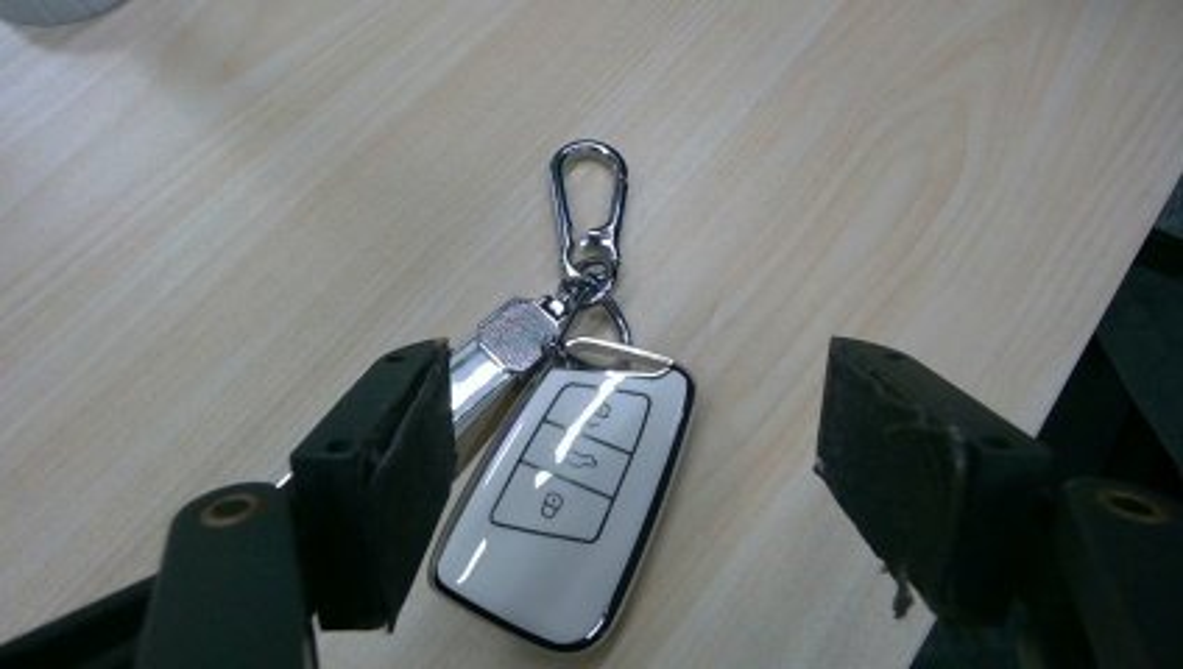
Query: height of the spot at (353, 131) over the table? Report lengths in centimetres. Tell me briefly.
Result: Relative to the table, the height of the spot at (353, 131) is 0.0 centimetres.
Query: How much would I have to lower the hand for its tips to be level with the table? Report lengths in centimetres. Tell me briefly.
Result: The tool tip's height over the table is 3.9 centimetres.
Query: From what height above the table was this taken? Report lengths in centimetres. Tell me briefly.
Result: The camera is 14.8 centimetres above the table.
